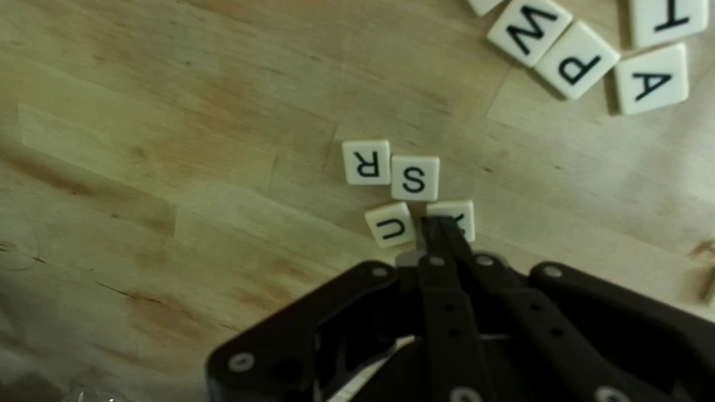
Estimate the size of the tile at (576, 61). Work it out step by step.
True span: about 1.9 cm
Edges: (556, 42), (597, 80)
Span in the image = sqrt((597 - 556)^2 + (80 - 42)^2) = 56 px
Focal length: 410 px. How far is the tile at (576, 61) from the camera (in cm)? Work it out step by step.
Distance from the camera = focal length * true span / span in the image = 410 * 1.9 / 56 = 13.9 cm
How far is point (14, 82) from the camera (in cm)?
18.5
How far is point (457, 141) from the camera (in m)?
0.16
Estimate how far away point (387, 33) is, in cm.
14.3
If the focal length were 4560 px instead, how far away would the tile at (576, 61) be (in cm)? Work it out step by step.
Distance from the camera = focal length * true span / span in the image = 4560 * 1.9 / 56 = 154.7 cm
